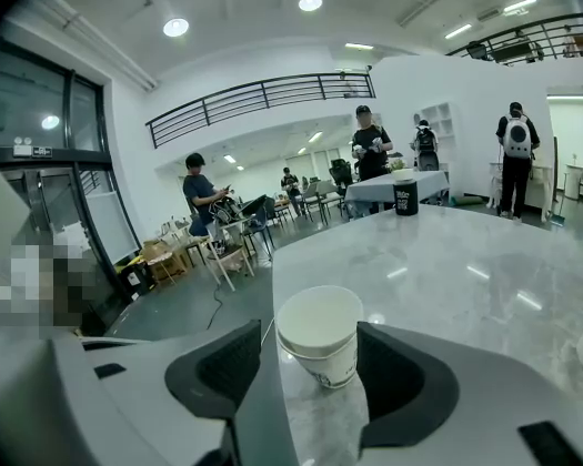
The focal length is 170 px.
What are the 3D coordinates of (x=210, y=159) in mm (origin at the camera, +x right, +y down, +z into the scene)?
(-2463, -2238, 4672)

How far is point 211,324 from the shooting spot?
1335mm

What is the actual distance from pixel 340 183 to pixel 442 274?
3626 mm

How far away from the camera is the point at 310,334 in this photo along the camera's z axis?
0.362ft

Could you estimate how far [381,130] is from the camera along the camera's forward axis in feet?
5.562

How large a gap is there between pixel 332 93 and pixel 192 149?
389.3cm

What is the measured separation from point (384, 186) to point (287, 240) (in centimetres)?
198.0

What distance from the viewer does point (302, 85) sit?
3.640 meters

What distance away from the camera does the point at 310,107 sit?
144.88 inches

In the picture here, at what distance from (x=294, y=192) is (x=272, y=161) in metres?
1.881

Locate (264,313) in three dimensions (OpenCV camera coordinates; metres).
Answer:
(-0.231, 0.673, 1.316)

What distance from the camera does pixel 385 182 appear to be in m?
1.257

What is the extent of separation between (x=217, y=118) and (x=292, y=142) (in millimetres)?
2324

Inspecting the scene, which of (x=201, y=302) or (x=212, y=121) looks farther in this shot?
(x=212, y=121)

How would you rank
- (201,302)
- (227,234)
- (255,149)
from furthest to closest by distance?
(255,149) → (227,234) → (201,302)

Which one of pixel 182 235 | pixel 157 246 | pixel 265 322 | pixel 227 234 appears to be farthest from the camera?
pixel 182 235

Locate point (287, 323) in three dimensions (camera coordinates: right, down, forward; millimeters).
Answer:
(-4, 74, 126)

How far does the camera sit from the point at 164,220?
3.648m

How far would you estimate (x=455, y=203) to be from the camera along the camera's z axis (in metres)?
2.173

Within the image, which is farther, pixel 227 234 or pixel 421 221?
pixel 227 234

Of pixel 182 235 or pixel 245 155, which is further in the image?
pixel 245 155

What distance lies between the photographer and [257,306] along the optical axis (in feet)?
4.687

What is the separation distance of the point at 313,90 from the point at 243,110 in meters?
1.895
